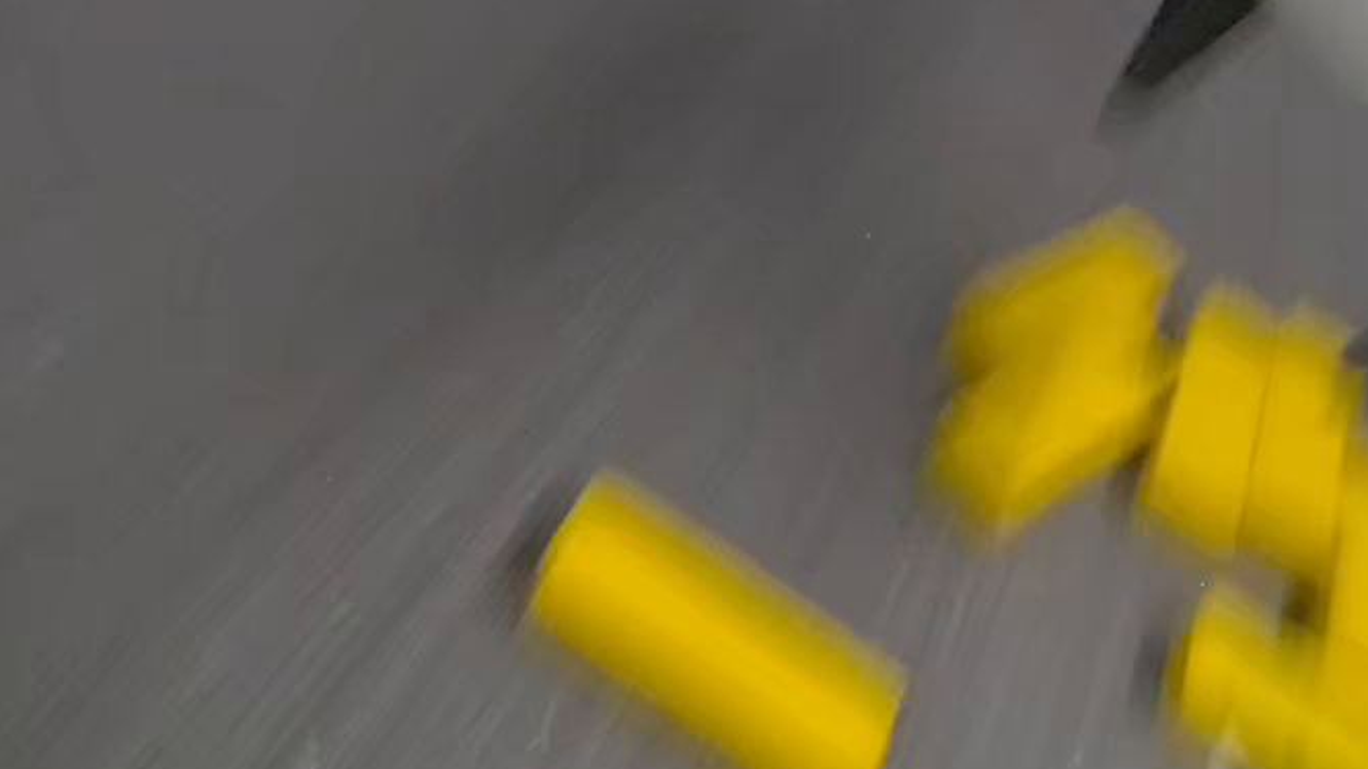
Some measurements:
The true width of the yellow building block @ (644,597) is 37 millimeters.
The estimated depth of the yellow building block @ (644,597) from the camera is 324 millimeters.
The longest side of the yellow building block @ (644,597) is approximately 89 millimeters.
